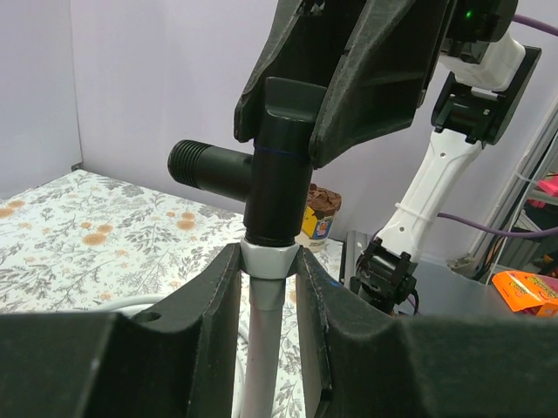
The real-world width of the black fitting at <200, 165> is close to 2 cm.
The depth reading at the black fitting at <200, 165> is 14 cm.
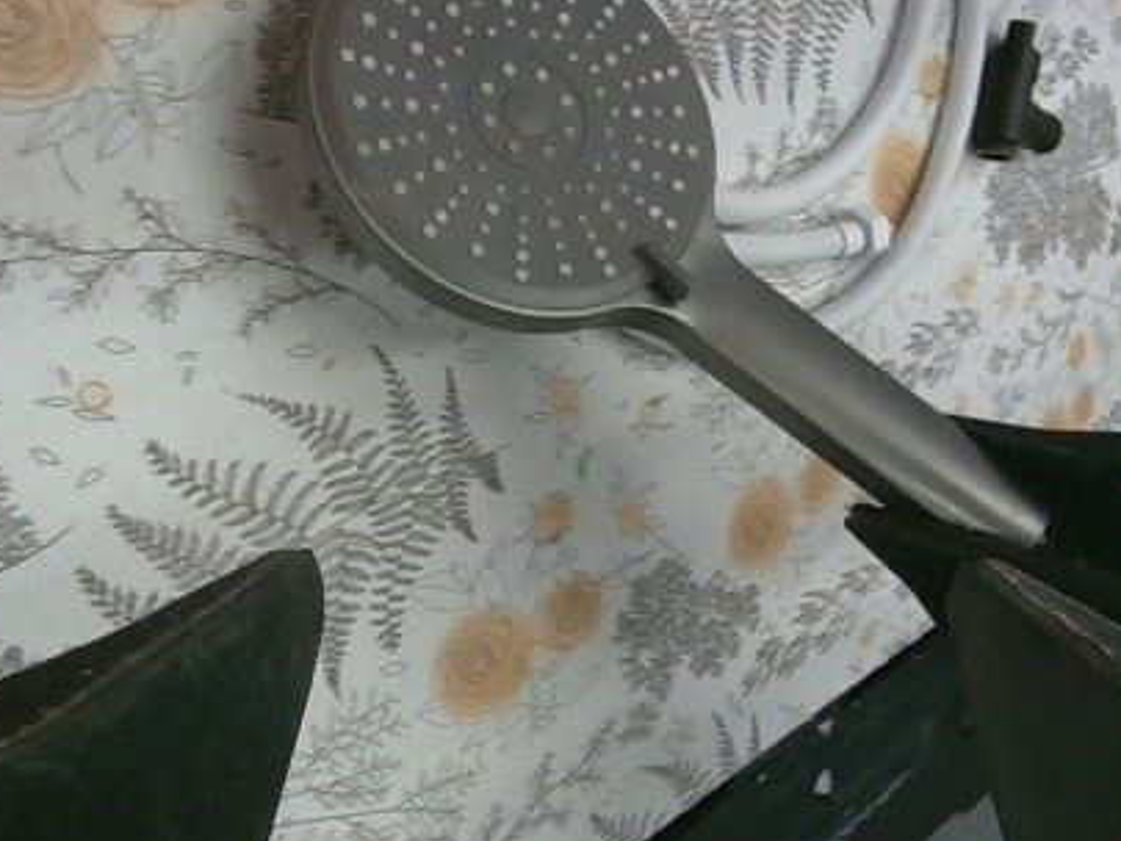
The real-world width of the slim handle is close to 3 cm.
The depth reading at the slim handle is 30 cm.
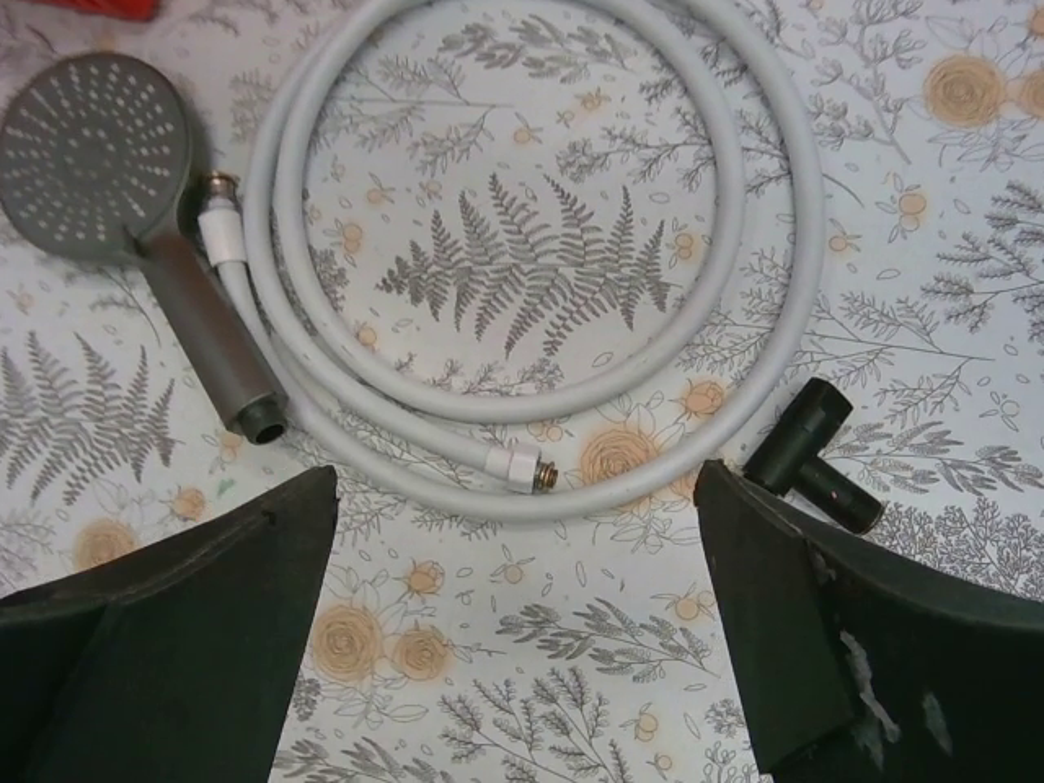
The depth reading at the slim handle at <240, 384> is 30 cm.
